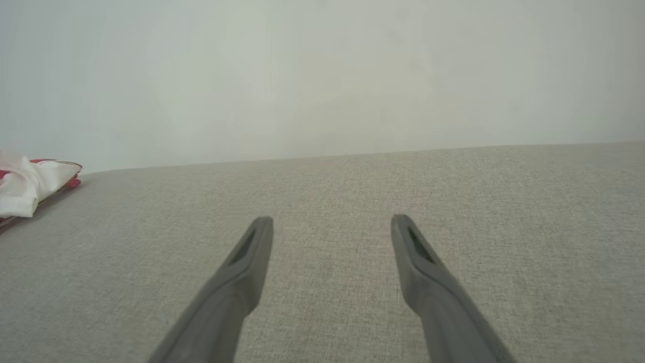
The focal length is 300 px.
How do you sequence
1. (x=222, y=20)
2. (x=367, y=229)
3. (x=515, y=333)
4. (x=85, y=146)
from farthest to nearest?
(x=85, y=146) → (x=222, y=20) → (x=367, y=229) → (x=515, y=333)

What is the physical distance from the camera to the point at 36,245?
283 mm

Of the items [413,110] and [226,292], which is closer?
[226,292]

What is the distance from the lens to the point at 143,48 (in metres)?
0.559

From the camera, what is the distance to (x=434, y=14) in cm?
40.3

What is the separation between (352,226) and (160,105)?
1.789 ft

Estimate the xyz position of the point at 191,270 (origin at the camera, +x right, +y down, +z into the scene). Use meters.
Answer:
(-0.089, 0.060, 0.199)

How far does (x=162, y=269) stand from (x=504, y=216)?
0.775ft

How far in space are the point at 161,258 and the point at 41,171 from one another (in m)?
0.308

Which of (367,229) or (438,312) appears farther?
(367,229)

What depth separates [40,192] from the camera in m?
0.376

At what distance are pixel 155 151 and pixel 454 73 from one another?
597 mm

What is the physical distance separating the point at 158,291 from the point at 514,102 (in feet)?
1.569

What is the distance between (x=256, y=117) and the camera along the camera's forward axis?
1.806ft

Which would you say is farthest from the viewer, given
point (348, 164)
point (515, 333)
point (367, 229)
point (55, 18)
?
point (55, 18)

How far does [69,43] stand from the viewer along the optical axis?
60.3cm

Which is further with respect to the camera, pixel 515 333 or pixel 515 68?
pixel 515 68

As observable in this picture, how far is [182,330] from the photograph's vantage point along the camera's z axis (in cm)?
6.4

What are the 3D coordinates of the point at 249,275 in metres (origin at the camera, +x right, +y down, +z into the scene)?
(-0.021, 0.027, 0.085)

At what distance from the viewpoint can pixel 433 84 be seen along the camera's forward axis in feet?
1.439

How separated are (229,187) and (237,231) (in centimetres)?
9.3

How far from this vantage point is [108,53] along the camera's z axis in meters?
0.586

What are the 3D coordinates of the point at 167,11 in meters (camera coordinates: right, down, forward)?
(-0.249, -0.273, 0.516)
